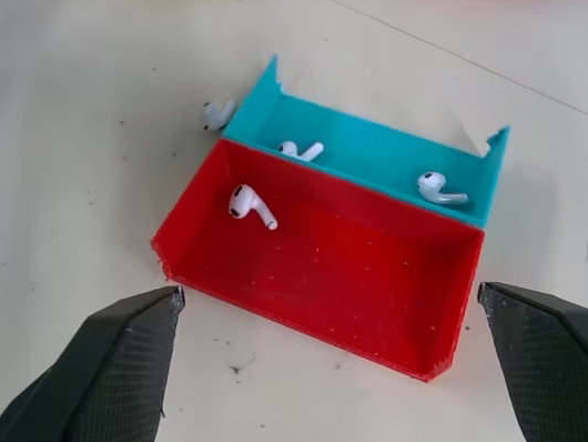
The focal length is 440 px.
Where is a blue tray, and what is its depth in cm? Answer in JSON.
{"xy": [379, 147], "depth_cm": 29.8}
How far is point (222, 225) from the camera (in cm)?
26.6
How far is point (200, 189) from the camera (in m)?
0.248
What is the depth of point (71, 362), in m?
0.067
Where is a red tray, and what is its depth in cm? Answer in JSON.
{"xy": [330, 264], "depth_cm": 25.8}
